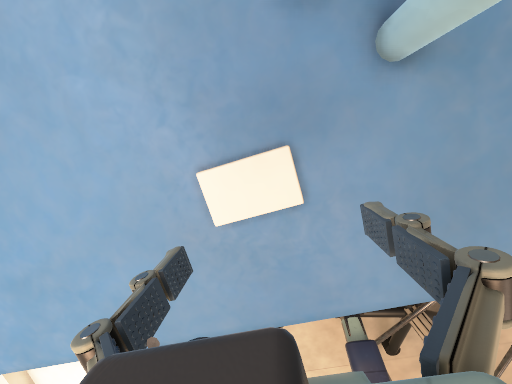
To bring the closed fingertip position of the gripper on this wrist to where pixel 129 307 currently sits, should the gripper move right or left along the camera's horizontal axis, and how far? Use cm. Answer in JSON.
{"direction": "left", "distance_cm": 7.7}

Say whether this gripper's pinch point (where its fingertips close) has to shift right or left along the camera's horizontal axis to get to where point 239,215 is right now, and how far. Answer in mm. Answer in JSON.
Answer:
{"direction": "left", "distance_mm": 40}

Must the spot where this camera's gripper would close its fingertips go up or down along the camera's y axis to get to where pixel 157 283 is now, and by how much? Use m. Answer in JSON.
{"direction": "down", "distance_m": 0.020}

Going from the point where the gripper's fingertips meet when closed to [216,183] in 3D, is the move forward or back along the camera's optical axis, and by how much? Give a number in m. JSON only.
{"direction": "forward", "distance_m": 0.189}

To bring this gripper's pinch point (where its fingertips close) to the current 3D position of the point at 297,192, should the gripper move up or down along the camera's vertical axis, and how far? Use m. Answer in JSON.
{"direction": "up", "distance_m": 0.036}

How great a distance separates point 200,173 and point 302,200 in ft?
0.570

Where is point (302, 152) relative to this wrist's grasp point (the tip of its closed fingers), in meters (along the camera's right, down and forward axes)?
(0.063, -0.101, 0.177)

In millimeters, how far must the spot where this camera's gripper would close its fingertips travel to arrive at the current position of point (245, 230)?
222

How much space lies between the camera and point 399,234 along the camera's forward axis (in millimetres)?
111

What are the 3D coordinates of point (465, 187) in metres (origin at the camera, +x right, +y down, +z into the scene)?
(0.333, -0.007, 0.342)

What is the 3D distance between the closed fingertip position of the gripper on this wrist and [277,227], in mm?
215

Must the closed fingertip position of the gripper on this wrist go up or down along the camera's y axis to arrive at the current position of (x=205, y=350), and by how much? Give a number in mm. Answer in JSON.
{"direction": "up", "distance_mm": 16}

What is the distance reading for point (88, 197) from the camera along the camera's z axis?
389mm

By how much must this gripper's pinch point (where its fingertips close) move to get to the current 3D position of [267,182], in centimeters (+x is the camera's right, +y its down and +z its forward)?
(0.7, -5.3, 18.3)

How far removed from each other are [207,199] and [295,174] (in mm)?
152

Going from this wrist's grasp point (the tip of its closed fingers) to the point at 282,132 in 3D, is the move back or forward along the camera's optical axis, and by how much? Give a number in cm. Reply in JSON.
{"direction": "forward", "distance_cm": 17.2}

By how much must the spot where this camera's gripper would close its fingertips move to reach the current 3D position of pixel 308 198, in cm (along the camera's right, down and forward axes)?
(7.7, -2.6, 19.5)

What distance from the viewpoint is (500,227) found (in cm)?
35.4

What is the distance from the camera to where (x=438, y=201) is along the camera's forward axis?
1.149 feet

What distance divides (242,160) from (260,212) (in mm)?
92
